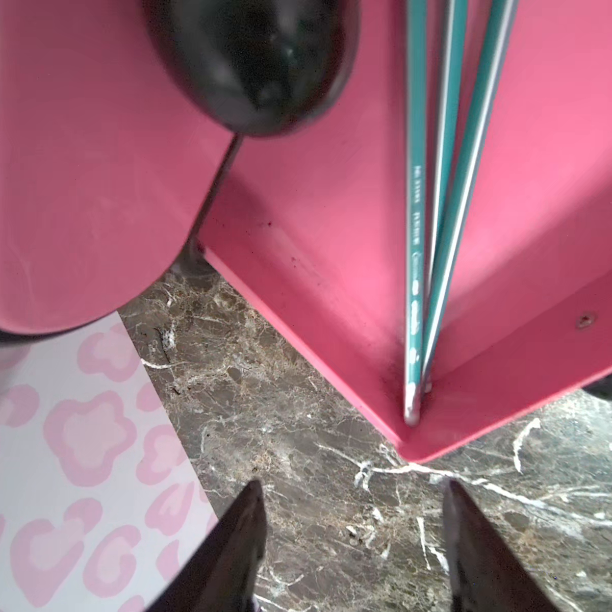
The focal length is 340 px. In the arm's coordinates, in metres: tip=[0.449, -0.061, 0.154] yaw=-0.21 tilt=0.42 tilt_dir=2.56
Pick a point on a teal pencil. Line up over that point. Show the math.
Teal pencil: at (408, 415)
Where the gripper would land: (407, 385)
Gap right in the image ≈ 0.001 m
Gap up in the image ≈ -0.015 m
Image right, in the arm's axes = (cos(yaw), sin(yaw)) = (cos(-0.21), sin(-0.21)) = (0.978, -0.208)
Image up, in the arm's axes = (-sin(yaw), cos(yaw)) = (0.208, 0.978)
Move = gap right × image right + gap up × image up = 0.001 × (0.978, -0.208) + (-0.015) × (0.208, 0.978) = (-0.002, -0.015) m
New position = tip + move = (0.449, -0.061) + (-0.002, -0.015) = (0.447, -0.076) m
Distance to move = √((-0.002)² + (-0.015)²) = 0.015 m
Already lined up (within 0.02 m)? 0.015 < 0.02, so yes
